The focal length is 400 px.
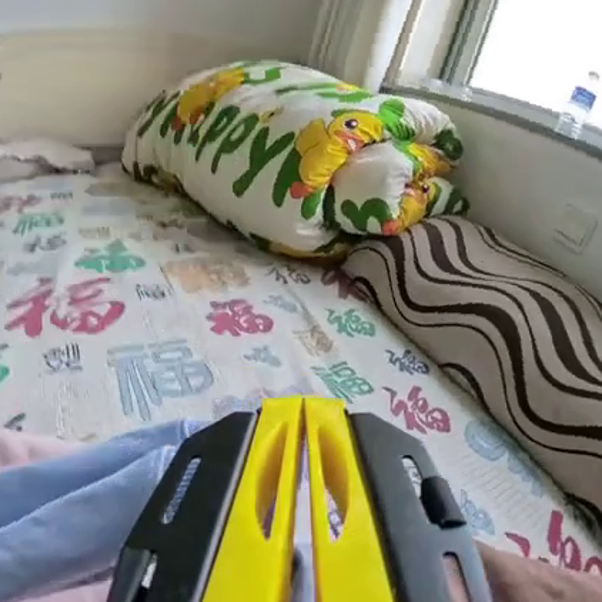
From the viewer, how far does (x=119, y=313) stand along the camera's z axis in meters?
0.664

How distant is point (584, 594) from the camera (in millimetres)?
210

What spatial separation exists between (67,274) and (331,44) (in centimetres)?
137.1

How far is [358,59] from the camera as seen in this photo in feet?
4.455

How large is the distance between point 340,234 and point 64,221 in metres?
0.718

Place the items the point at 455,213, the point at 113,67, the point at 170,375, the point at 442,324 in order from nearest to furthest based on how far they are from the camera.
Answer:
the point at 170,375, the point at 442,324, the point at 455,213, the point at 113,67

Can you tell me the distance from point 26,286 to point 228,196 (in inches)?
20.97

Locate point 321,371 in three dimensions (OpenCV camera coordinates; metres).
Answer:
(0.034, 0.113, 0.649)

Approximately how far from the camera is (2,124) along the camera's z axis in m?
1.450

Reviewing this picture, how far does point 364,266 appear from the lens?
96.3 cm

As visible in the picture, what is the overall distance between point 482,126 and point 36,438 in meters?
1.243

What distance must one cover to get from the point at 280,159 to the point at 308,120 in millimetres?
108

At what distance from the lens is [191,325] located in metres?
0.676

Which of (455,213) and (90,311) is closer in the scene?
(90,311)

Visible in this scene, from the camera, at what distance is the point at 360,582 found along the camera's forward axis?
0.057 meters

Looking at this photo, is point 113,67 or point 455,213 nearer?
point 455,213

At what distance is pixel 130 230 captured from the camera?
3.298 feet

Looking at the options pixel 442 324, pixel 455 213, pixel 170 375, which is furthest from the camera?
pixel 455 213

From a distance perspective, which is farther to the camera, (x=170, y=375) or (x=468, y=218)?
(x=468, y=218)

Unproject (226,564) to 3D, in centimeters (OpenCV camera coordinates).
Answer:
(-1.4, 4.7, 6.1)

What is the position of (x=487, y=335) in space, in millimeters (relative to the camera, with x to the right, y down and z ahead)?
(343, 52, 698)

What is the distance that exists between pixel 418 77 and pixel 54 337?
1.451 m

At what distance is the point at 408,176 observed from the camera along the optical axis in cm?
91.7
